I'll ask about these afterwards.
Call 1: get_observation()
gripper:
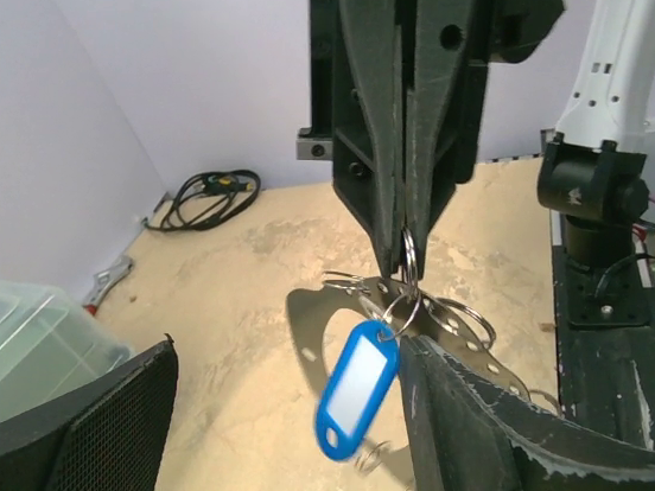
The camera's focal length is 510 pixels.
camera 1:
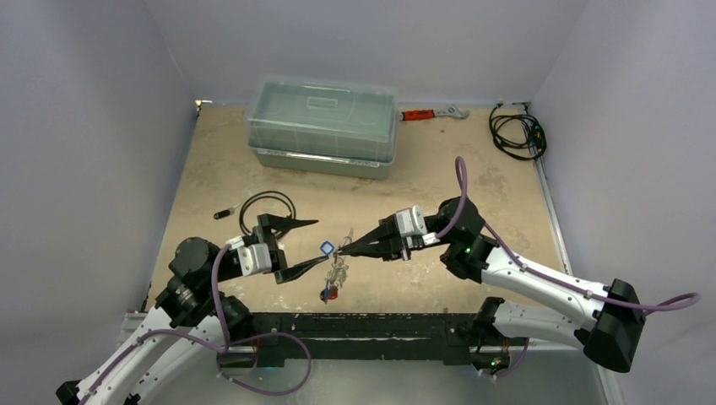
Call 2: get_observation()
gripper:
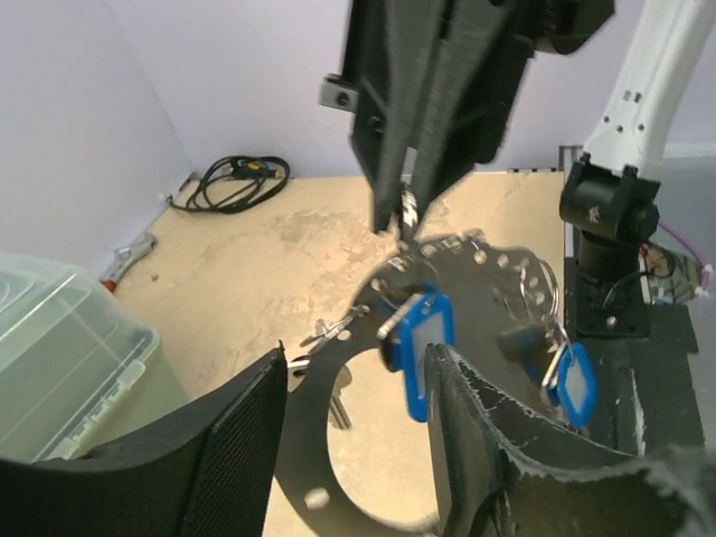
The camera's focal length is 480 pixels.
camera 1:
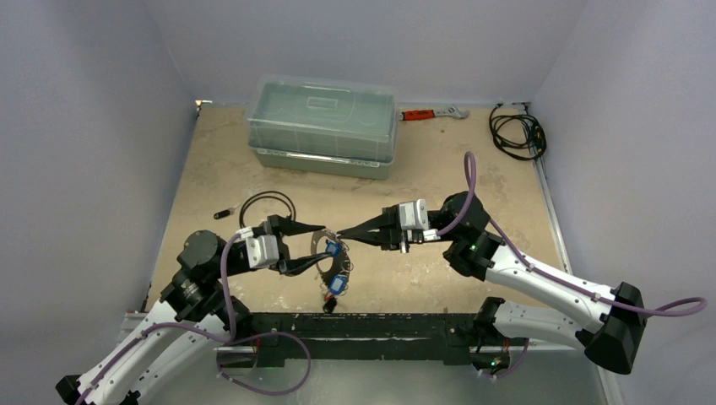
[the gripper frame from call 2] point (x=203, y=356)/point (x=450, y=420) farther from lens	point (x=203, y=356)
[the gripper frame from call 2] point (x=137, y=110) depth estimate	90.2 cm
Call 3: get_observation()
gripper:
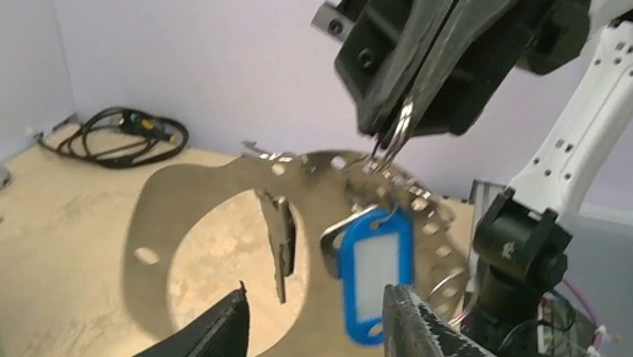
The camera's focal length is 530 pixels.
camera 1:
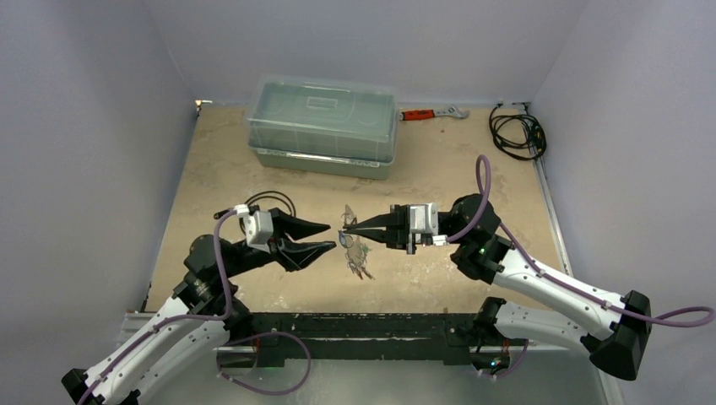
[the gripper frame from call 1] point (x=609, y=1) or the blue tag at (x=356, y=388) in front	the blue tag at (x=356, y=388)
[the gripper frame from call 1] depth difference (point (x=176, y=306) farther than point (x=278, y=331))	10.7 cm
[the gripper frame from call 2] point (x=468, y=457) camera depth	8.4 cm
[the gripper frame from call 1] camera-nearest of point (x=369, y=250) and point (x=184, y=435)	point (x=184, y=435)
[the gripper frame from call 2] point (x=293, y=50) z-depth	79.5 cm
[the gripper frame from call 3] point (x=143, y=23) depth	88.4 cm
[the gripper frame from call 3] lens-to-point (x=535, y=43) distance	29.5 cm
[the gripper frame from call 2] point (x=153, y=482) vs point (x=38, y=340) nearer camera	point (x=153, y=482)
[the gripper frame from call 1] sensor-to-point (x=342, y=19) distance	17.5 cm
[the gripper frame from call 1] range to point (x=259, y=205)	89.7 cm
